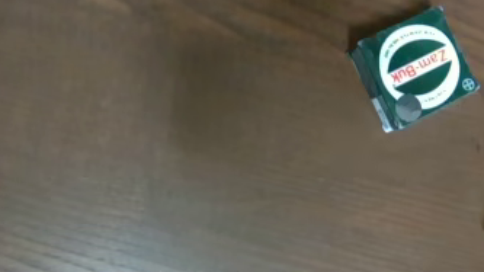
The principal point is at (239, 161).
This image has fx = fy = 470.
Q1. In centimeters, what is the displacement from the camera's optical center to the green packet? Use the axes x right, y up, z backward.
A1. (10.9, 6.6, -30.6)

